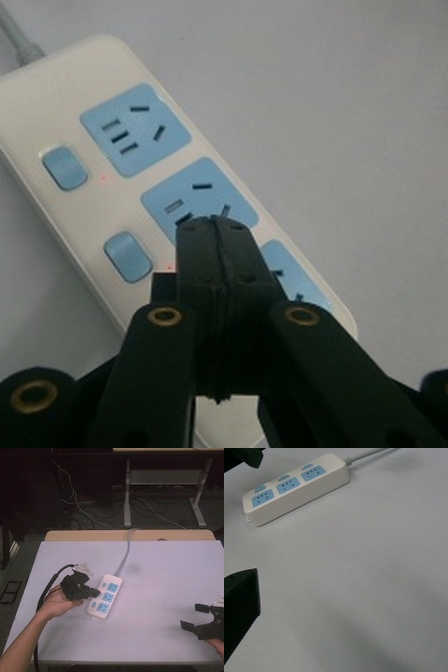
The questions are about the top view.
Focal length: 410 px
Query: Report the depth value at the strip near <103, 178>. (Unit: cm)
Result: 15.1cm
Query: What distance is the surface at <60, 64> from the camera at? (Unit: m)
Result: 0.163m
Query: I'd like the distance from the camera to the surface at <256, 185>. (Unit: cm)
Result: 19.8cm
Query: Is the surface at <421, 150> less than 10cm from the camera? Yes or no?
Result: no
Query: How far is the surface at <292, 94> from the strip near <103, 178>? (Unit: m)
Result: 0.121m
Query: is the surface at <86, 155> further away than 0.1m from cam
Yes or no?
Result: yes
